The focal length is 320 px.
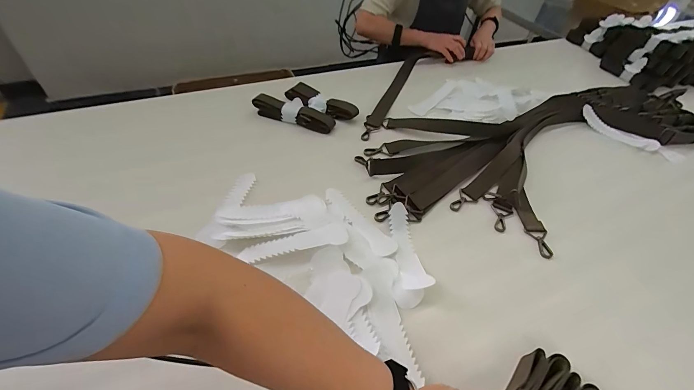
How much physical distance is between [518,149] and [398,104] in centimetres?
32.4

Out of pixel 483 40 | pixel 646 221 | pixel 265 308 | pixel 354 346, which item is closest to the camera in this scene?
pixel 265 308

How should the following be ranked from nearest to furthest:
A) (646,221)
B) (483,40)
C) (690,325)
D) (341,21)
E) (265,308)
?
(265,308) → (690,325) → (646,221) → (483,40) → (341,21)

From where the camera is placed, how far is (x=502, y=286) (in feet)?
1.727

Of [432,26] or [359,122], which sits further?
[432,26]

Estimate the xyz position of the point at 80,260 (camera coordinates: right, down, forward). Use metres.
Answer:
(-0.154, 0.038, 0.187)

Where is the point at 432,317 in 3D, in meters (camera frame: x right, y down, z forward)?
(0.127, 0.183, 0.481)

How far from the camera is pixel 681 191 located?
729 mm

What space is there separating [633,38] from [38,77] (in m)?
2.890

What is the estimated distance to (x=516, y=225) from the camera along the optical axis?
61.2 centimetres

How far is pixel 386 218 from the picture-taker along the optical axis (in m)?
0.593

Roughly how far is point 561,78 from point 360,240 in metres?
0.952

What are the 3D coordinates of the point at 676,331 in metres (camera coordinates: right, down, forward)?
(0.495, 0.205, 0.484)

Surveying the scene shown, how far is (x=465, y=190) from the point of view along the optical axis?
663mm

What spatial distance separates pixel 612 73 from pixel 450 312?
3.768 feet

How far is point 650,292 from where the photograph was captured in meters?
0.543

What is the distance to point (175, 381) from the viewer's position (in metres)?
0.396

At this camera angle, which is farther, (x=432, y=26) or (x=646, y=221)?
(x=432, y=26)

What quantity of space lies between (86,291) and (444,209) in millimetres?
562

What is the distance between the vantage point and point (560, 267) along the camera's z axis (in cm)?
55.3

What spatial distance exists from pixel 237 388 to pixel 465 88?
2.864 feet

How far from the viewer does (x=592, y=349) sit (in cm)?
46.1

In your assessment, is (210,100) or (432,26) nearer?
(210,100)
